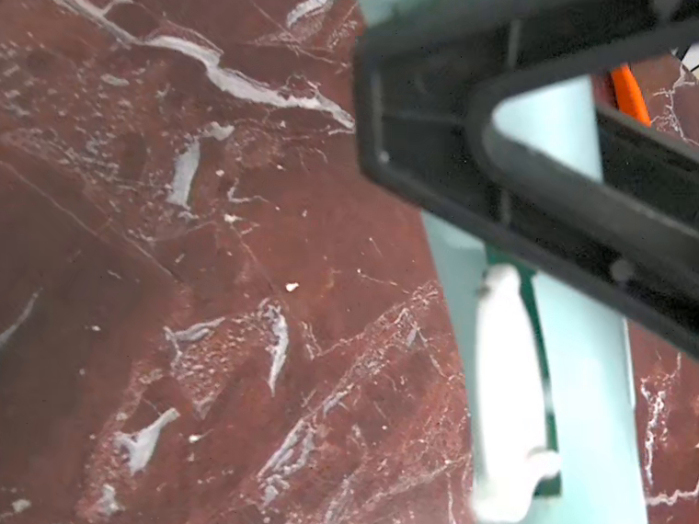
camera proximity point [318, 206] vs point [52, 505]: Point [52, 505].
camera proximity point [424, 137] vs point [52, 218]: Point [424, 137].
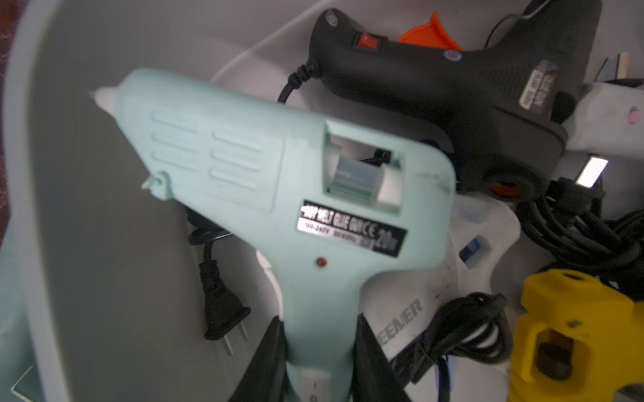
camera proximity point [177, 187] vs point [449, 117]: Point [177, 187].
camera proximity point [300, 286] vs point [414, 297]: Point [300, 286].
